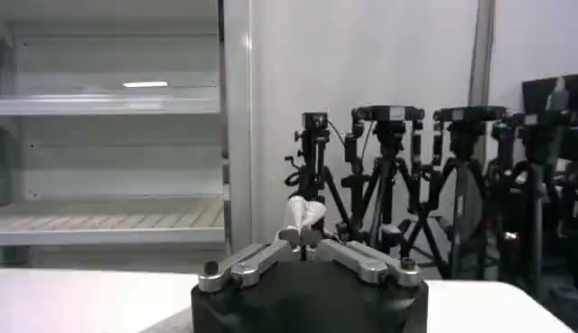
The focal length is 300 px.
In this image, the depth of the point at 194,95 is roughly 119.5 centimetres.
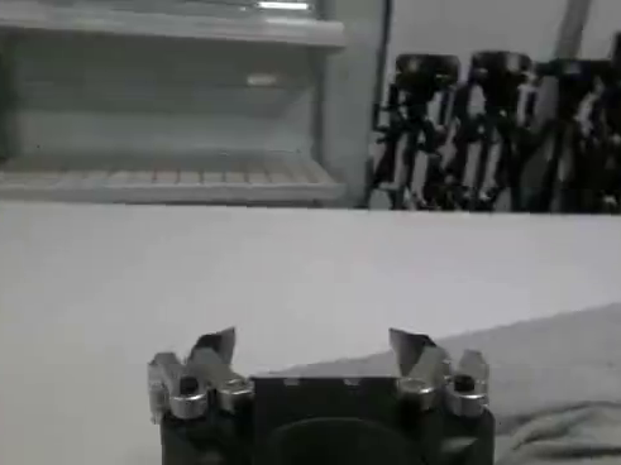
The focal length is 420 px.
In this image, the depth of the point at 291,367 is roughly 33.0 centimetres.
